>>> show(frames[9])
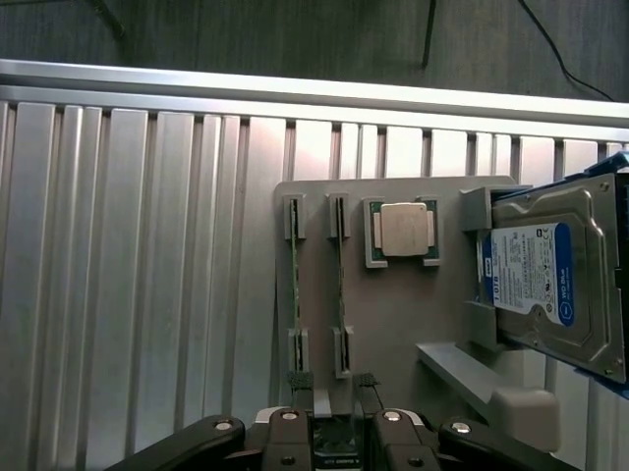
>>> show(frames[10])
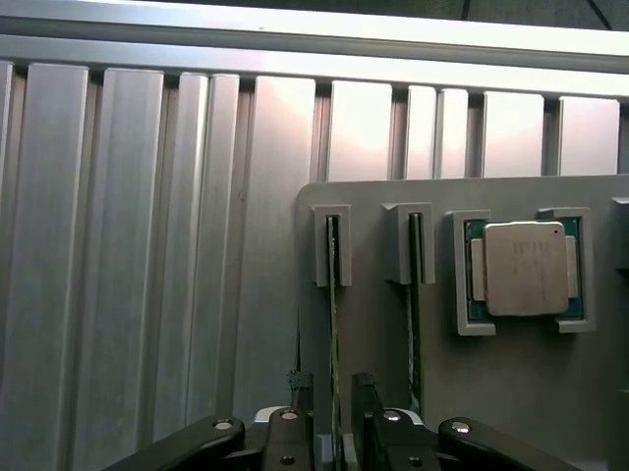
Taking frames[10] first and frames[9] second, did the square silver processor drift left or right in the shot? Left.
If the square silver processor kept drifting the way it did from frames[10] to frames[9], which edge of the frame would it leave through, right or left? Left.
